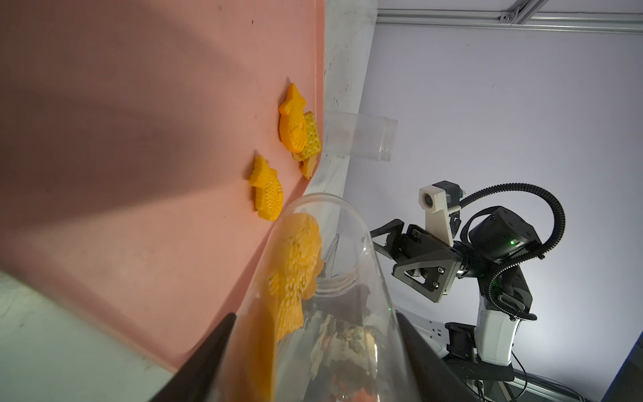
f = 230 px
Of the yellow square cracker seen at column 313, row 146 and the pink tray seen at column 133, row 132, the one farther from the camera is the yellow square cracker.
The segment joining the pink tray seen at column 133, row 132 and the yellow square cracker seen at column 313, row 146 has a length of 19 cm.
